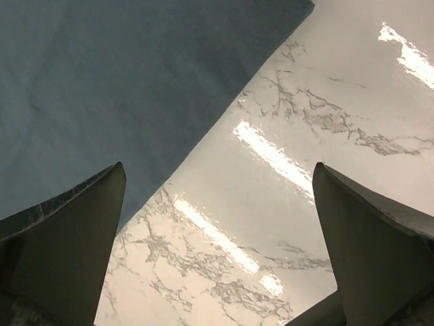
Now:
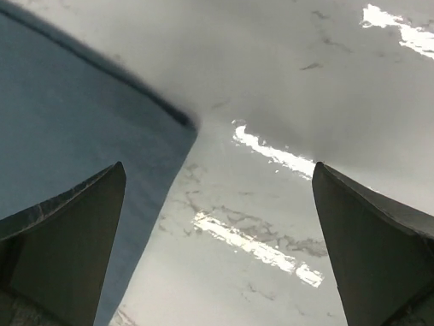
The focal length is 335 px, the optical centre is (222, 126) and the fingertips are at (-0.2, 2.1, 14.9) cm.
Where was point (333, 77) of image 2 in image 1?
out of view
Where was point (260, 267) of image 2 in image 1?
[323, 159]
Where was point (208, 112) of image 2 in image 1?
out of view
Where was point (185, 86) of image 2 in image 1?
out of view
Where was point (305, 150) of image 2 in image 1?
[419, 41]
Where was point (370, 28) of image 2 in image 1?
out of view
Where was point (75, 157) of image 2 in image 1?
[180, 18]
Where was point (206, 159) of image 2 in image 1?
[308, 39]
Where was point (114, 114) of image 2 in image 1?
out of view
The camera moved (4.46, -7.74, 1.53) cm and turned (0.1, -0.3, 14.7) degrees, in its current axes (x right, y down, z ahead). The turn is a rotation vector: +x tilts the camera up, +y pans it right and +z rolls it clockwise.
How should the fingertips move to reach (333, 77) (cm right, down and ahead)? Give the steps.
In image 1: out of view, so can't triangulate
Estimated depth: about 14.3 cm
Right of the camera = (x - centre x) * depth / focal length = (333 - 222) * 14.3 / 335 = 4.7 cm
Down from the camera = (y - centre y) * depth / focal length = (77 - 126) * 14.3 / 335 = -2.1 cm
From the fingertips = (right, down, depth) - fingertips = (4.7, -2.1, 14.3) - (-0.2, 2.1, 14.9) = (4.9, -4.2, -0.6) cm
Between the fingers? no
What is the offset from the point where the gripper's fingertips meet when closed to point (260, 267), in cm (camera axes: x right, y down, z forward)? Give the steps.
In image 1: (323, 159)
Lens distortion: small
Corrected for the turn = (323, 159) rotated by (-0.1, 0.3, -14.7) degrees = (330, 133)
Parallax in y = 133 - 267 = -134 px
Pixels from centre = 133 - 126 = 7 px
Depth = (focal length * move down - pixels from centre * move ahead) / parallax = (335 * (-7.74) - 7 * 1.53) / (-134) = (-2592.9 - 10.71) / (-134) = -2603.61 / (-134) = 19.4 cm
Right of the camera = (x - centre x) * depth / focal length = (260 - 222) * 19.4 / 335 = 2.2 cm
Down from the camera = (y - centre y) * depth / focal length = (267 - 126) * 19.4 / 335 = 8.2 cm
From the fingertips = (right, down, depth) - fingertips = (2.2, 8.2, 19.4) - (-0.2, 2.1, 14.9) = (2.4, 6.1, 4.5) cm
Between the fingers? no
